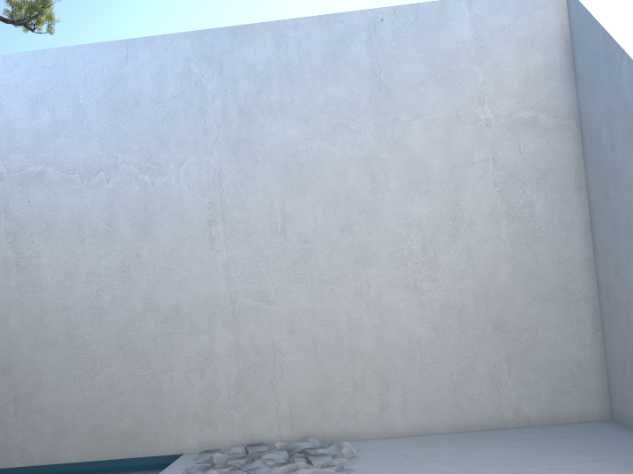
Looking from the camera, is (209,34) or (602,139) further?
(209,34)

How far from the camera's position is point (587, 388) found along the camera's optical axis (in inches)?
191

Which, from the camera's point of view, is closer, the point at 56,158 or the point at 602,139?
the point at 602,139

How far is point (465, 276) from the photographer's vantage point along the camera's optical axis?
16.3 ft

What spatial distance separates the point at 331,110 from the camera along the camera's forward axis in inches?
201

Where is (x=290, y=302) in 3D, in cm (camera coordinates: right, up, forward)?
(-17, -42, 500)

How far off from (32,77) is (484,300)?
3321 mm

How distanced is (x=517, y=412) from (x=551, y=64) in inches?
86.9

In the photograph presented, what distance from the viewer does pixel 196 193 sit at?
511 cm

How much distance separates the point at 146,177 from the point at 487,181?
220 centimetres

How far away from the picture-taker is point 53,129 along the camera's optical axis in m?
5.21

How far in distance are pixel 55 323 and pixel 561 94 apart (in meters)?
3.57

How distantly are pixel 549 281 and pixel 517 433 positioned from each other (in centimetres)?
97

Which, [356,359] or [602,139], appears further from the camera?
[356,359]

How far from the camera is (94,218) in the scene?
5130 millimetres

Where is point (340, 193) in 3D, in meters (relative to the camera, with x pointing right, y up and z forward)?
(0.15, 0.28, 5.05)

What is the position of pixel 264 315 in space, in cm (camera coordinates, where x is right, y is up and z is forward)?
(-33, -51, 500)

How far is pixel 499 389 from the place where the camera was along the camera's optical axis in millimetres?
4873

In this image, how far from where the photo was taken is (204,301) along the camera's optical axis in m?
5.03

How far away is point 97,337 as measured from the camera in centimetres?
505

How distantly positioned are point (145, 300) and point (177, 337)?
32cm
